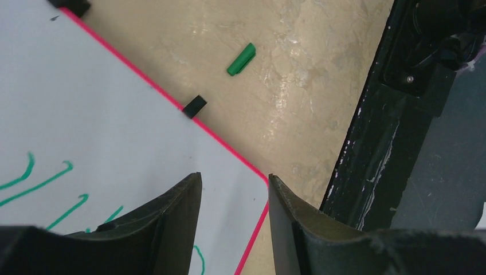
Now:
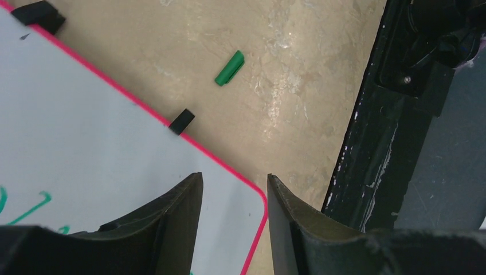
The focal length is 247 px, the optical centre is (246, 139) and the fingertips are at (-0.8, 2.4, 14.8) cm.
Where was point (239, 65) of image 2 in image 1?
[250, 56]
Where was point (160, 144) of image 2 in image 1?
[172, 127]
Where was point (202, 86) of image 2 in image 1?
[214, 75]
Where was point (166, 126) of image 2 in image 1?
[179, 109]
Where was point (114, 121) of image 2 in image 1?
[132, 101]
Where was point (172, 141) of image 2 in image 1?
[184, 124]
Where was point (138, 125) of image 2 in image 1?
[154, 107]
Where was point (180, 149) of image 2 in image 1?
[192, 133]
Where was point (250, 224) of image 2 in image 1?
[254, 210]
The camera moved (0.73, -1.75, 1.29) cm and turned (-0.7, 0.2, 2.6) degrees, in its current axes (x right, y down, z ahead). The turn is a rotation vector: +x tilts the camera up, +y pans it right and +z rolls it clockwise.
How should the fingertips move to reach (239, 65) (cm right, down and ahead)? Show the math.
Match in image 1: (250, 56)
Lens distortion: small
With the camera's turn undone = (250, 56) rotated by (0.7, -0.2, -2.6) degrees = (245, 53)
Parallax in y = 53 - 65 = -12 px
Pixels from centre = 53 - 139 = -86 px
Depth = (focal length * move down - pixels from centre * move ahead) / parallax = (247 * (-1.75) - (-86) * 1.29) / (-12) = (-432.25 - (-110.94)) / (-12) = -321.31 / (-12) = 26.8 cm
Right of the camera = (x - centre x) * depth / focal length = (239 - 246) * 26.8 / 247 = -0.8 cm
Down from the camera = (y - centre y) * depth / focal length = (65 - 139) * 26.8 / 247 = -8.0 cm
From the fingertips = (right, down, depth) - fingertips = (-0.8, -8.0, 26.8) - (-0.8, 2.4, 14.8) = (0.0, -10.4, 12.0) cm
Is that point where the fingertips would close? no
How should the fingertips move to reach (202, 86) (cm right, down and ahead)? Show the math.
Match in image 1: (214, 75)
Lens distortion: small
With the camera's turn undone = (214, 75) rotated by (0.7, -0.2, -2.6) degrees = (210, 73)
Parallax in y = 73 - 86 = -13 px
Pixels from centre = 73 - 139 = -66 px
Depth = (focal length * move down - pixels from centre * move ahead) / parallax = (247 * (-1.75) - (-66) * 1.29) / (-13) = (-432.25 - (-85.14)) / (-13) = -347.11 / (-13) = 26.7 cm
Right of the camera = (x - centre x) * depth / focal length = (202 - 246) * 26.7 / 247 = -4.8 cm
Down from the camera = (y - centre y) * depth / focal length = (86 - 139) * 26.7 / 247 = -5.7 cm
From the fingertips = (right, down, depth) - fingertips = (-4.8, -5.7, 26.7) - (-0.8, 2.4, 14.8) = (-4.0, -8.1, 11.9) cm
Is that point where the fingertips would close? no
